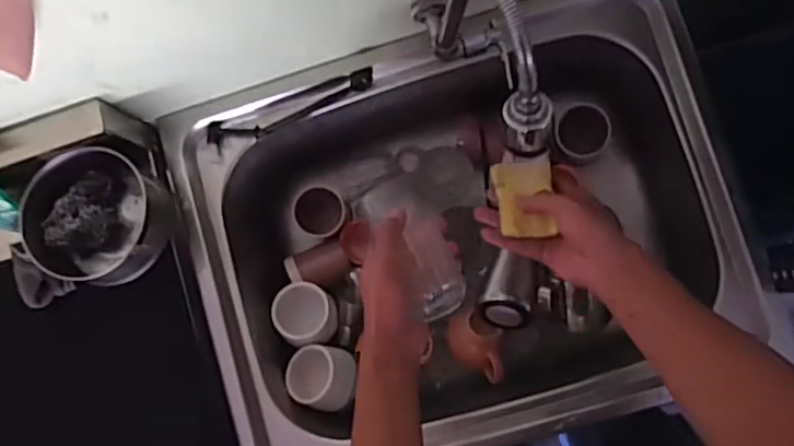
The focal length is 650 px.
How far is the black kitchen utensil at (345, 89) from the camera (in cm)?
77.8
